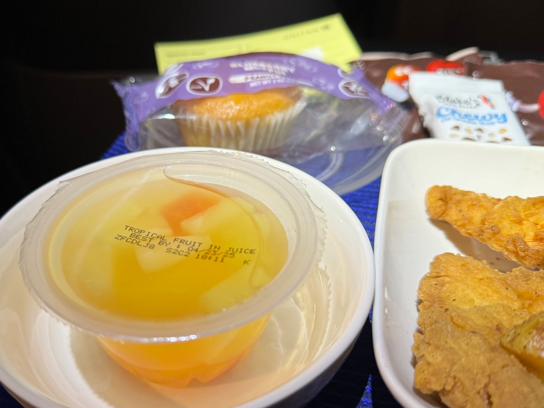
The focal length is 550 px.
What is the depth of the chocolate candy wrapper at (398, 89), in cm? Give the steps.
Opposite edges: (351, 65), (464, 65)
Actual size ~ 7.3 cm
Apparent size = 464 - 351 = 113 px
Depth = focal length * actual size / apparent size = 550 * 7.3 / 113 = 35.5 cm
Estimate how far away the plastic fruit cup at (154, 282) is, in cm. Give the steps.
Opposite edges: (264, 161), (114, 360)
Actual size ~ 8.0 cm
Apparent size = sqrt((264 - 114)**2 + (360 - 161)**2) = 249 px
Depth = focal length * actual size / apparent size = 550 * 8.0 / 249 = 17.7 cm
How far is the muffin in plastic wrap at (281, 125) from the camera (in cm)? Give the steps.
Opposite edges: (113, 85), (400, 144)
Actual size ~ 16.6 cm
Apparent size = sqrt((400 - 113)**2 + (144 - 85)**2) = 293 px
Depth = focal length * actual size / apparent size = 550 * 16.6 / 293 = 31.2 cm
